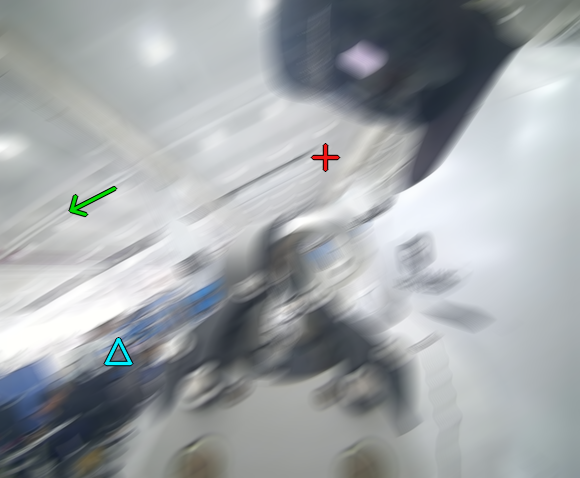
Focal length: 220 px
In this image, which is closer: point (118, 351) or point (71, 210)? point (118, 351)
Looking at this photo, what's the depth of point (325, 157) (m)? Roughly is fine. 8.2 meters
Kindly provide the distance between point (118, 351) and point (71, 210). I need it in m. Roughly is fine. 3.7 meters
